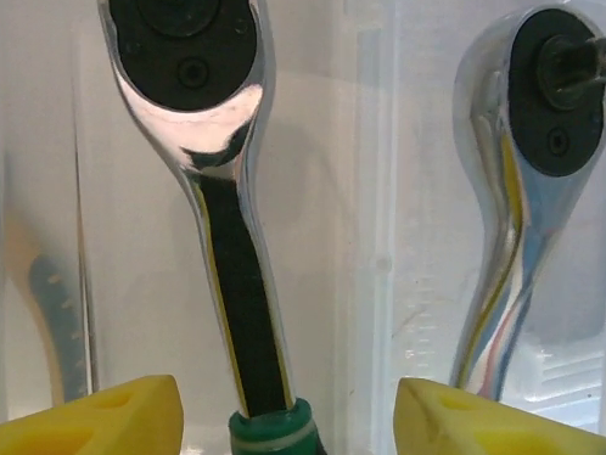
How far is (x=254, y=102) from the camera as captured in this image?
77 millimetres

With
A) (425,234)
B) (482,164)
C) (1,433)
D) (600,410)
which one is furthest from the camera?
(600,410)

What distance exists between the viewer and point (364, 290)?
0.18 meters

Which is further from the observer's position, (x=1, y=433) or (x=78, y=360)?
(x=78, y=360)

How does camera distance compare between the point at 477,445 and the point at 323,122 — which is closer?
the point at 477,445

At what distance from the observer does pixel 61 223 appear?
156 mm

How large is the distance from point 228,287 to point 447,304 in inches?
4.80

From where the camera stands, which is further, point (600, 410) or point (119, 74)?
point (600, 410)

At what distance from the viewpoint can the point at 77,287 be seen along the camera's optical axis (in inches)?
6.26

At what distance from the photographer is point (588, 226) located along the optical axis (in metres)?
0.18

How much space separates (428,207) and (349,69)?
0.184 ft

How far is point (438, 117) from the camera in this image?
0.17m

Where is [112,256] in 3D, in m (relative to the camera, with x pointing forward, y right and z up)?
(0.160, -0.065, -0.010)

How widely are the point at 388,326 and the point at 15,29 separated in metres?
0.16

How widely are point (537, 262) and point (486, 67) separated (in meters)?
0.04

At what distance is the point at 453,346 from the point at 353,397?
4.3 centimetres

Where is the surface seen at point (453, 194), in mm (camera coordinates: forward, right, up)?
(176, 54, 12)

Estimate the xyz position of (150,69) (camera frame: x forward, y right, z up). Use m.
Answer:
(0.073, -0.024, 0.024)

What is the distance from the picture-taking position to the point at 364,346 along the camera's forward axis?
0.18 m

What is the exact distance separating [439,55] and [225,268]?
12.6 cm

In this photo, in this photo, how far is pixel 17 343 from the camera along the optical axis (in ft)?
0.52

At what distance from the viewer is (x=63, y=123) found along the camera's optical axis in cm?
15.2

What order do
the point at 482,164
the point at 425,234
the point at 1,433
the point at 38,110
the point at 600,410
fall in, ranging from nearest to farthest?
the point at 1,433, the point at 482,164, the point at 38,110, the point at 425,234, the point at 600,410
